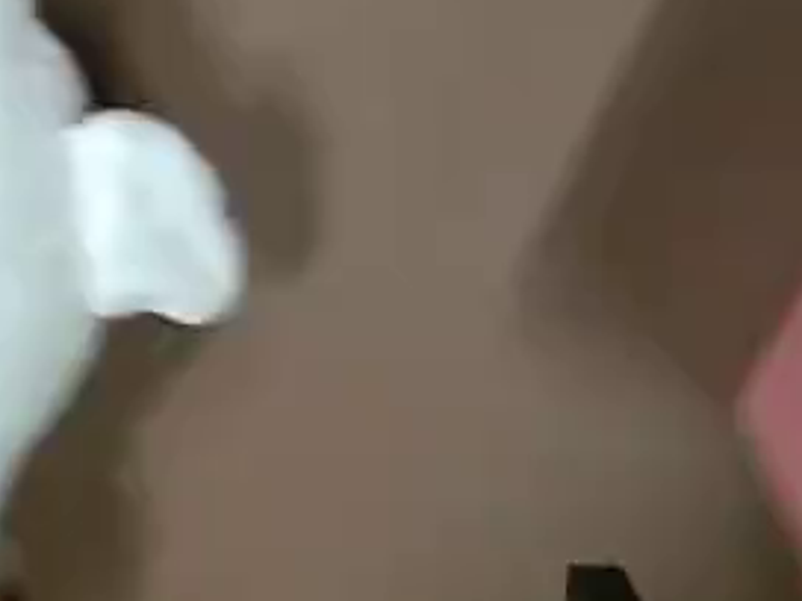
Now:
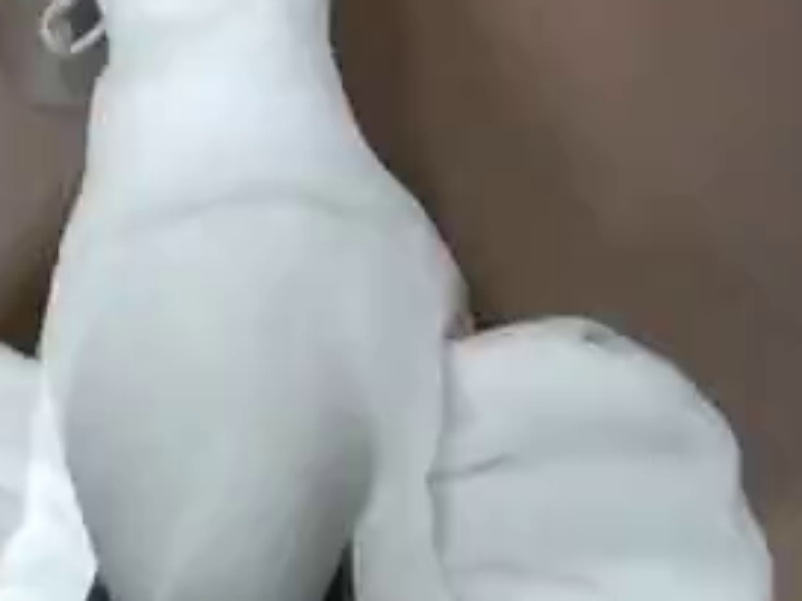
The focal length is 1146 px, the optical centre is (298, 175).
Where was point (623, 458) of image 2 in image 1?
[134, 134]
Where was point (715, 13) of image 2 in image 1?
out of view
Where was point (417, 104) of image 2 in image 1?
out of view
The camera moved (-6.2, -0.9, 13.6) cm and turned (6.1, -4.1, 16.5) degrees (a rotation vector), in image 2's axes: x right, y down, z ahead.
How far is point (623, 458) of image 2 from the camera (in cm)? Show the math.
In image 1: (134, 134)
Lens distortion: small
With the camera's turn undone = (134, 134) rotated by (-6.1, 4.1, -16.5) degrees = (228, 291)
Disparity in x = 228 - 623 = -395 px
Pixels from centre = 228 - 298 = -70 px
Depth = (focal length * move right - pixels from centre * move ahead) / disparity = (1146 * (-6.2) - (-70) * 13.6) / (-395) = (-7105.2 - (-952)) / (-395) = -6153.2 / (-395) = 15.6 cm
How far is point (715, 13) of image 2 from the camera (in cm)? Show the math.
In image 1: out of view, so can't triangulate
Depth by eye ≈ 20.0 cm
